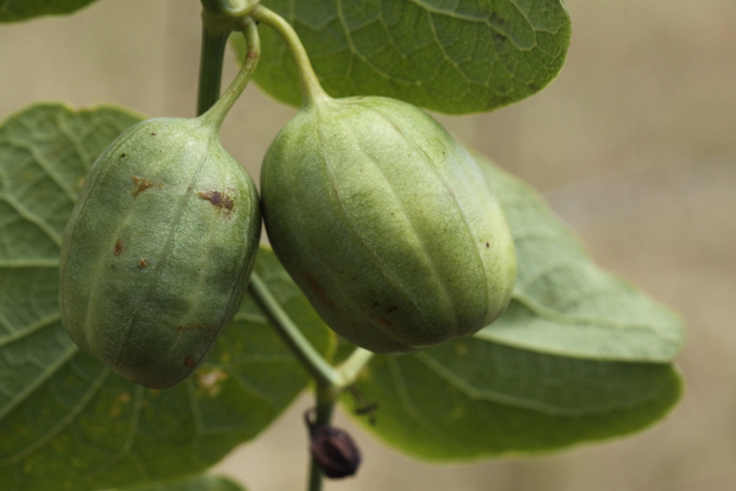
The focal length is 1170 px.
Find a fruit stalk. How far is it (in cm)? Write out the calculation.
Pixel: (297, 54)
Endpoints: (262, 5), (319, 100)
Apparent size = sqrt((319 - 262)**2 + (100 - 5)**2) = 111 px
Actual size ~ 1.3 cm
Distance = focal length * actual size / apparent size = 1170 * 1.3 / 111 = 13.7 cm
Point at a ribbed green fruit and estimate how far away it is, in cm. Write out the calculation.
Pixel: (159, 250)
Endpoints: (128, 378), (190, 120)
Apparent size = sqrt((190 - 128)**2 + (378 - 120)**2) = 265 px
Actual size ~ 2.9 cm
Distance = focal length * actual size / apparent size = 1170 * 2.9 / 265 = 12.8 cm
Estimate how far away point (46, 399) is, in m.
0.178
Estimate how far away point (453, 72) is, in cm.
15.6
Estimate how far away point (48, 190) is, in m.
0.180
